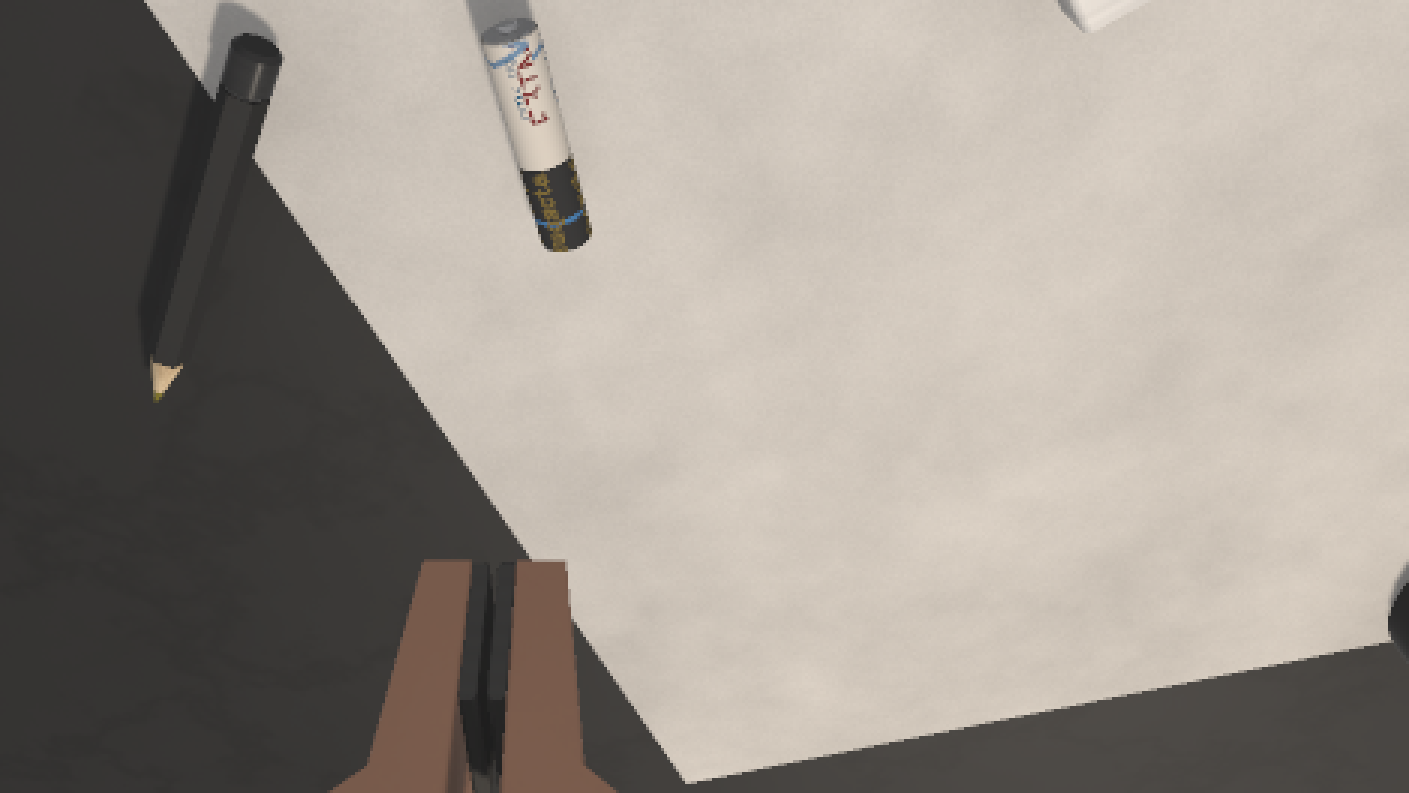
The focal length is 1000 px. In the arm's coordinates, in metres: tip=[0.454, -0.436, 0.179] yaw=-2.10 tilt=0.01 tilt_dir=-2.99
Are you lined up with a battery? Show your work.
Battery: at (536, 133)
Where the gripper would land: (533, 168)
Gap right in the image ≈ 0.001 m
Gap up in the image ≈ 0.008 m
Image right, in the arm's axes = (cos(yaw), sin(yaw)) = (cos(-2.10), sin(-2.10)) = (-0.505, -0.863)
Image up, in the arm's axes = (-sin(yaw), cos(yaw)) = (0.863, -0.505)
Move = gap right × image right + gap up × image up = 0.001 × (-0.505, -0.863) + 0.008 × (0.863, -0.505) = (0.006, -0.005) m
New position = tip + move = (0.454, -0.436) + (0.006, -0.005) = (0.460, -0.441) m
Length of the move = √(0.006² + (-0.005)²) = 0.008 m
Lined up (within 0.02 m)? 0.008 < 0.02, so yes
